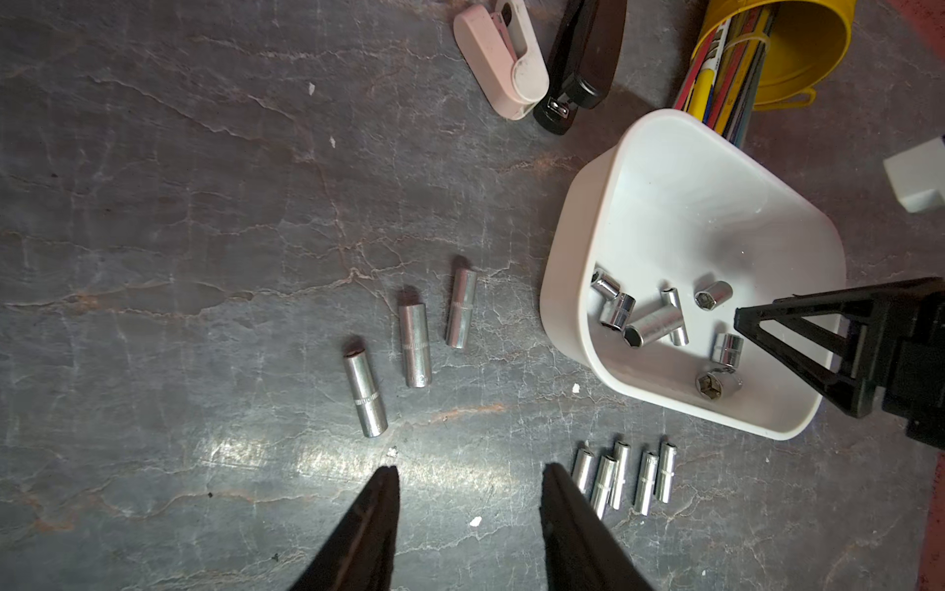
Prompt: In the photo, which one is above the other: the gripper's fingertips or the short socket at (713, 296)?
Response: the short socket at (713, 296)

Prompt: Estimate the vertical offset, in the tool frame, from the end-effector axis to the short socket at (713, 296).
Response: down 4.6cm

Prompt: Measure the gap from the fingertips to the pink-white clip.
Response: 22.5cm

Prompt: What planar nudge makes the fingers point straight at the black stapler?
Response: right 7.2cm and up 12.1cm

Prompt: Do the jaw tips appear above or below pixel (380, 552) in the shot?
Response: above

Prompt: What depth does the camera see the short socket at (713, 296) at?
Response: 29.1cm

